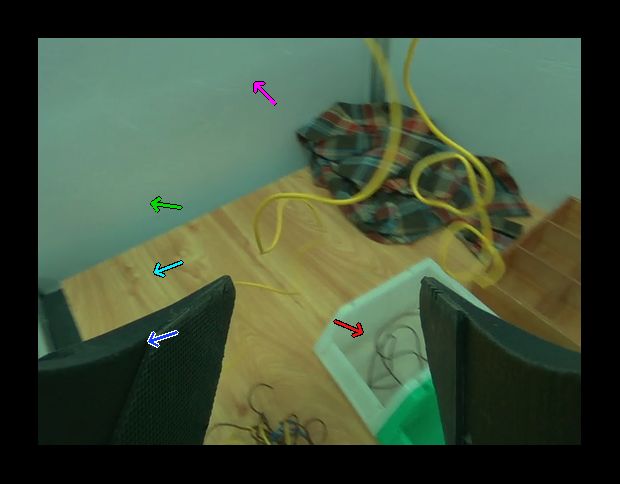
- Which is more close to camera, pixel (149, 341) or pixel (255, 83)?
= pixel (149, 341)
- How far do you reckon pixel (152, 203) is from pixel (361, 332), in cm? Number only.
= 43.2
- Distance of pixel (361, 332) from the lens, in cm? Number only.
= 47.8
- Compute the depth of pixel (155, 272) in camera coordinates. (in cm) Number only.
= 60.2
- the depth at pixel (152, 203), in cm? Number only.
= 67.9
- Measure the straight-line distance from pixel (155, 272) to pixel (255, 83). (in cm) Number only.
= 35.9
